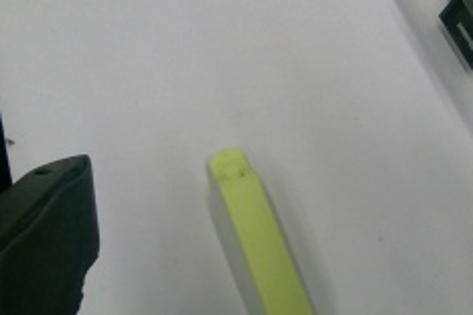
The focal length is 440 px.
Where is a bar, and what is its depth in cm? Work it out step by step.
Pixel: (264, 246)
Endpoints: (244, 255), (284, 240)
Size in the image = √((284 − 244)² + (255 − 240)²) = 43 px
Physical size ≈ 1.4 cm
Distance = focal length × physical size / size in the image = 440 × 1.4 / 43 = 14.3 cm
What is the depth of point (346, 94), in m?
0.17
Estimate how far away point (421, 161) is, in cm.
16.1
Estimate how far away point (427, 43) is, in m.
0.18
